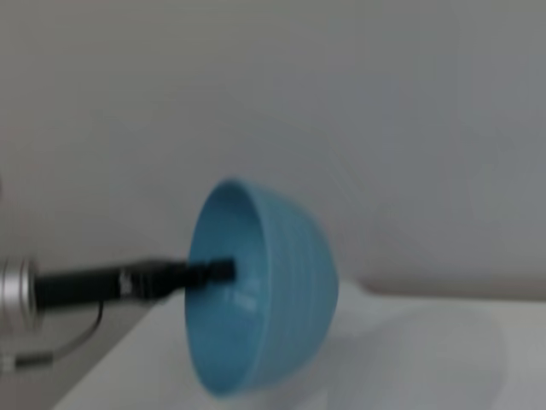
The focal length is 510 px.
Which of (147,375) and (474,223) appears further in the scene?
(147,375)

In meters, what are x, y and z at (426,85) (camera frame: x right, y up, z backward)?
(0.117, 0.096, -0.413)

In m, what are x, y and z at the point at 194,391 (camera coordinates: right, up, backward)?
(-0.095, -0.210, -0.591)

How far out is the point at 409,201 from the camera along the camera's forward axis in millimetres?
481

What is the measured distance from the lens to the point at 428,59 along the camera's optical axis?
15.74 inches

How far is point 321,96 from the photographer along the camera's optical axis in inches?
18.10

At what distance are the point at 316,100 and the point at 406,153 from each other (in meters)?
0.093

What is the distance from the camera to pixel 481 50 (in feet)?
1.248

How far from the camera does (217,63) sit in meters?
0.486

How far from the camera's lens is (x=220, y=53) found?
18.88 inches

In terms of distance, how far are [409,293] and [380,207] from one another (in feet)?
0.364

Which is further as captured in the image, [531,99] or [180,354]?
[180,354]

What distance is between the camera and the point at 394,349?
49.4 centimetres

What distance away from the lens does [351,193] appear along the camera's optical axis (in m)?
0.503

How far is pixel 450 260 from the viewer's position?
49.9 centimetres

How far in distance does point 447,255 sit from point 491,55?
0.646ft

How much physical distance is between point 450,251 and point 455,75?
174 mm

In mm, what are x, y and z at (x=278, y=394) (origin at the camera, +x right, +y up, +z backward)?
(0, -189, -522)

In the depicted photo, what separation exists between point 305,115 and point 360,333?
23.1cm

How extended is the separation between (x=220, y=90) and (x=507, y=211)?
0.926 feet

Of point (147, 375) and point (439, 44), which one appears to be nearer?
point (439, 44)
